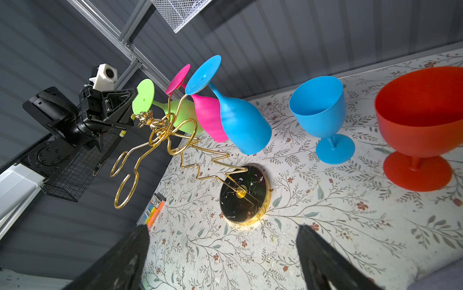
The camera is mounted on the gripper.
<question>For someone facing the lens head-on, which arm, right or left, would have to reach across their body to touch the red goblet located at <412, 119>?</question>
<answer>Right</answer>
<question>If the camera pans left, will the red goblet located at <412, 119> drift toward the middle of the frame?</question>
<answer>No</answer>
